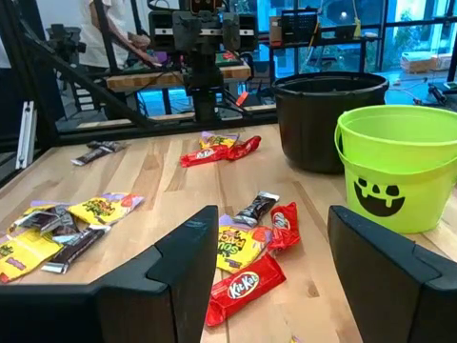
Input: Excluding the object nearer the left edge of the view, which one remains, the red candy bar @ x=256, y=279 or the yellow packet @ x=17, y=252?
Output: the red candy bar
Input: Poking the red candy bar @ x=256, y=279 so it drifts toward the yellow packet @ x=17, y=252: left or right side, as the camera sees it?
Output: right
